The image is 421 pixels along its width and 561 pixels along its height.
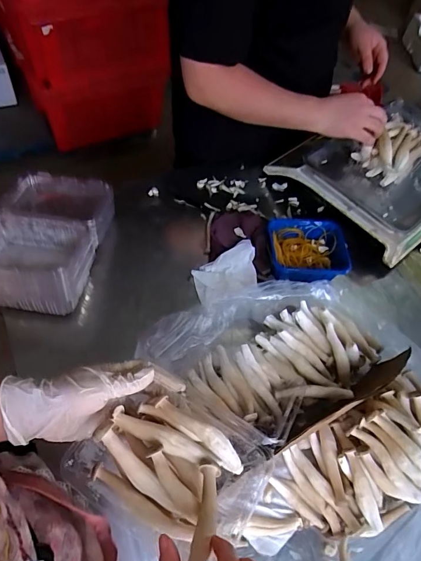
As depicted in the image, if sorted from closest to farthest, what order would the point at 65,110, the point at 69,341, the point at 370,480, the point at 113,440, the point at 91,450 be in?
the point at 113,440 < the point at 91,450 < the point at 370,480 < the point at 69,341 < the point at 65,110

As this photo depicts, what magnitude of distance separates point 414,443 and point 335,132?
20.32 inches

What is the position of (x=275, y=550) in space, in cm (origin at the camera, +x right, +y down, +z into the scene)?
(8.3, 35.1, 48.0)

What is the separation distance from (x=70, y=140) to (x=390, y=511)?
1.810 meters

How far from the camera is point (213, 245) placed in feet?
2.348

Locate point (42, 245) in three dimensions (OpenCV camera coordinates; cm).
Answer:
(-28.6, -5.9, 63.1)

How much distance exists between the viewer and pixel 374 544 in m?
0.488

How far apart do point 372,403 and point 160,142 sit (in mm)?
1514

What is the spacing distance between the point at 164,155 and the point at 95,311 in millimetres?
1122

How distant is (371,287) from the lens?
0.753 meters

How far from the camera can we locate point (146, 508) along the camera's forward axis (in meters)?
0.345

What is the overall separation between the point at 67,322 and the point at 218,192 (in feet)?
1.360

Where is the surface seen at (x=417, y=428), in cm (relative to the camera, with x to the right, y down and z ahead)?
(25.9, 18.8, 49.1)

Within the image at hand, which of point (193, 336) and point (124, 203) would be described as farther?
point (124, 203)

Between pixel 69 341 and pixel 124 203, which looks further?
pixel 124 203

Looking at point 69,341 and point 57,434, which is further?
point 69,341

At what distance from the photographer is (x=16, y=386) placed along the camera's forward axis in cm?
33.7

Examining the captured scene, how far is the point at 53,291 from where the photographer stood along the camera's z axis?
0.549 metres

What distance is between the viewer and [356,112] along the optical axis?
69.4 cm

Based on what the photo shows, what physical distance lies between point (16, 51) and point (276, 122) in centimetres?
139.5

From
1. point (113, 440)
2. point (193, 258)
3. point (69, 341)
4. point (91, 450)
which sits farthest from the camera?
point (193, 258)

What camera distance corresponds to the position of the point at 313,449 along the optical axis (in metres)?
0.529

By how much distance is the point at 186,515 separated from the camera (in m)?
0.346
